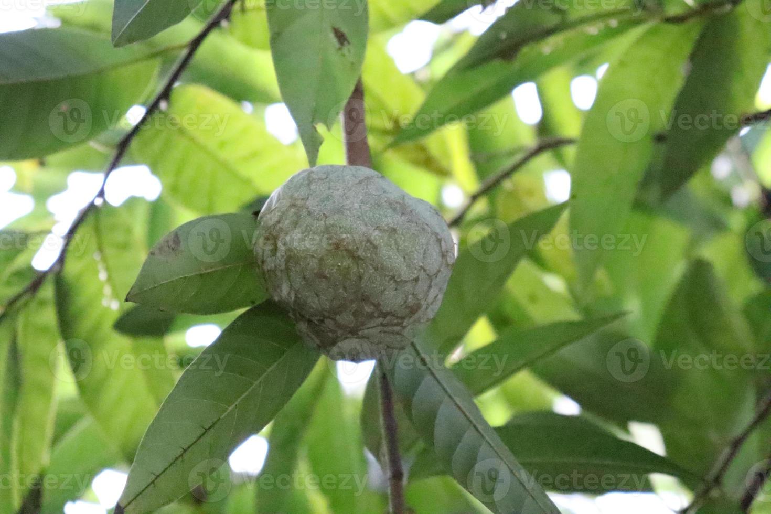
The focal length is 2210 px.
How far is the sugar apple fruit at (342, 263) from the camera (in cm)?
91.9
